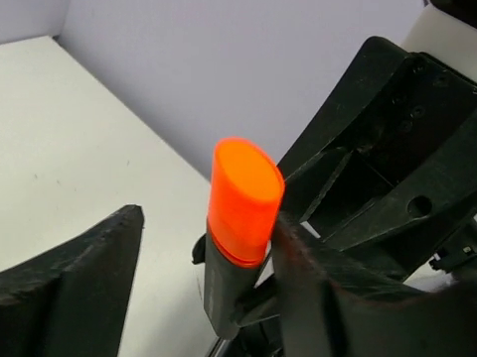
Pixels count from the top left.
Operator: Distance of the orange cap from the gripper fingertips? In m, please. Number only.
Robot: 0.045
